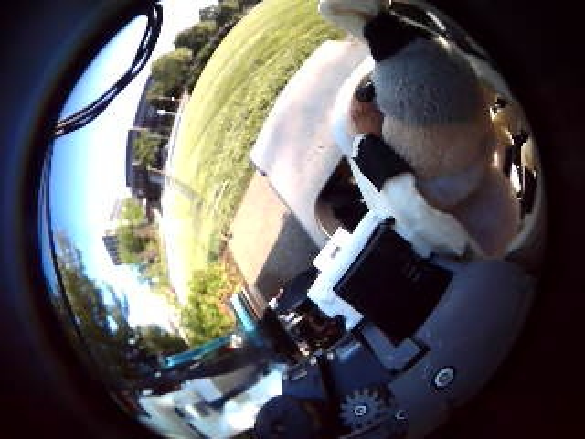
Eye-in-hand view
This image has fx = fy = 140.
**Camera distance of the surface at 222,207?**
6.4 ft from the camera.

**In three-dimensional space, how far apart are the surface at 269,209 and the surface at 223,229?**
About 3.7 ft.

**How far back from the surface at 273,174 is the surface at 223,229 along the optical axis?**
About 5.0 ft further away.

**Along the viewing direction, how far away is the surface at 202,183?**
Maybe 9.0 ft.

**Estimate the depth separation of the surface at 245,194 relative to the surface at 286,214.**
Roughly 1.3 ft farther from the camera.

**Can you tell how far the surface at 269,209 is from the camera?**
Roughly 4.3 ft from the viewpoint.

